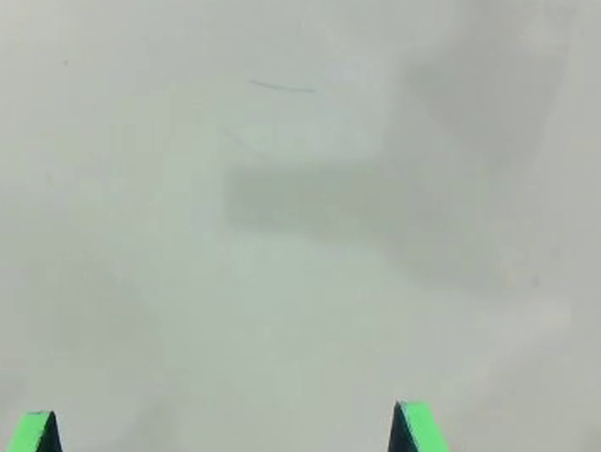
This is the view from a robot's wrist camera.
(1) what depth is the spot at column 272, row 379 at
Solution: 30.9 centimetres.
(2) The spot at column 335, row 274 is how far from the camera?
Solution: 29.3 centimetres.
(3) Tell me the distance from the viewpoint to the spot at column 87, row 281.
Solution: 30.9 centimetres.
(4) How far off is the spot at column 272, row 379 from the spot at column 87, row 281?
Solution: 11.0 centimetres.
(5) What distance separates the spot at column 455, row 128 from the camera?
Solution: 27.1 centimetres.
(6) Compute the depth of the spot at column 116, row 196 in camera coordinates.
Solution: 29.6 centimetres.
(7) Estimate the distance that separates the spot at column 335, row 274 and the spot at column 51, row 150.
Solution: 15.5 centimetres.
